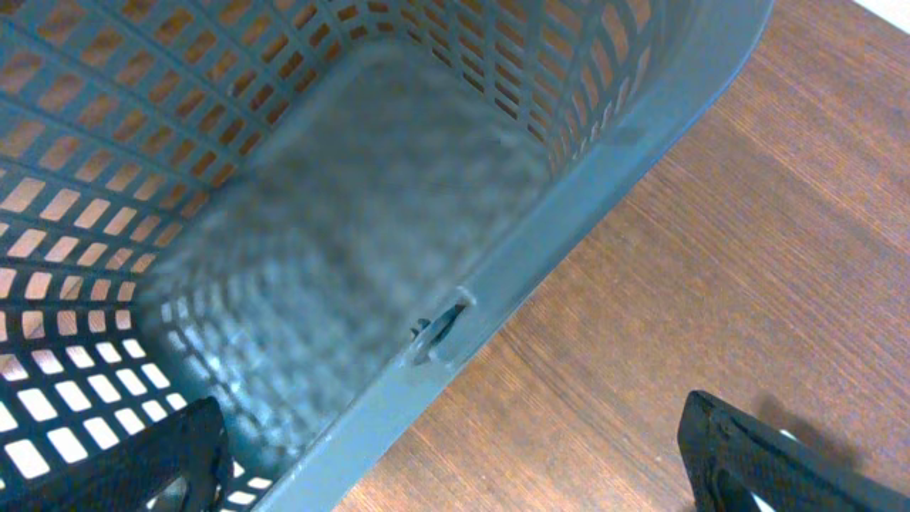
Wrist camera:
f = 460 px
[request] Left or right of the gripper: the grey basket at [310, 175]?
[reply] Left!
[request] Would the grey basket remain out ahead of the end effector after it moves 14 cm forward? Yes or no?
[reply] yes
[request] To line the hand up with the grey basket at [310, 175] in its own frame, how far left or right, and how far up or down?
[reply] Left by 13.1 cm, down by 4.4 cm
